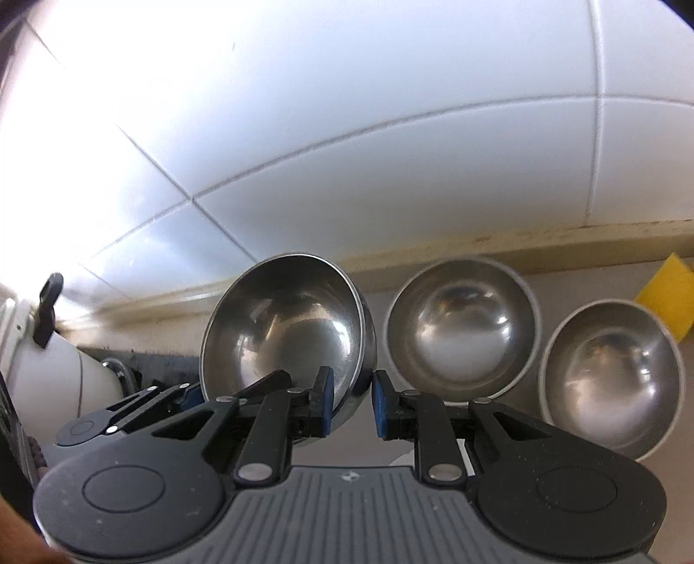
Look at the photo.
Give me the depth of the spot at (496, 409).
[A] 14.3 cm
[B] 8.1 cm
B

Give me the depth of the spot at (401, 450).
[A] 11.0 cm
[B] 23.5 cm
B

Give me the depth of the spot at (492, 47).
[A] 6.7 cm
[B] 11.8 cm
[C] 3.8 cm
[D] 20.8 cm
B

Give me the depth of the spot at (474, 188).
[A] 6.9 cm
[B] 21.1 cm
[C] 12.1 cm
B

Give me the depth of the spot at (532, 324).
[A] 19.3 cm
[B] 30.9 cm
A

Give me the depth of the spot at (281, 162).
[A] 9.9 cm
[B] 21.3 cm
B

